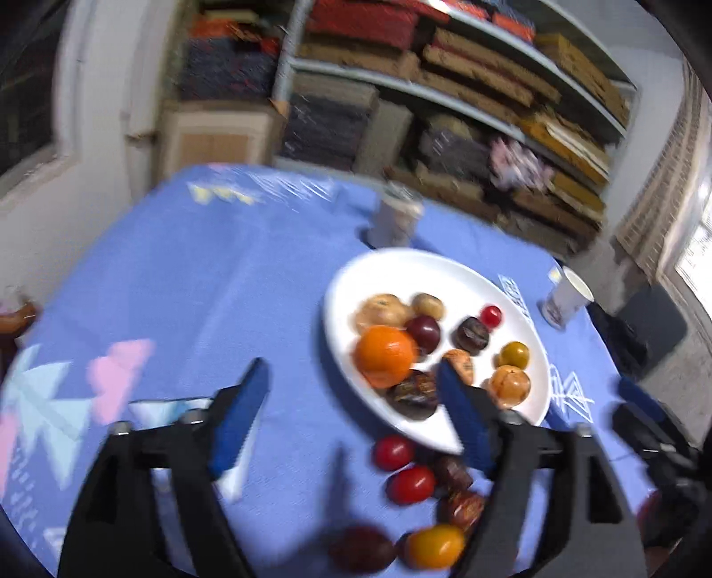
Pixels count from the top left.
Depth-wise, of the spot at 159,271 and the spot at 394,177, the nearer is the spot at 159,271.
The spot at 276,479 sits 15.0 centimeters from the camera.
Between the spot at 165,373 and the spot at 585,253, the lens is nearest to the spot at 165,373.
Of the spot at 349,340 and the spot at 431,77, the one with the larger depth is the spot at 431,77.
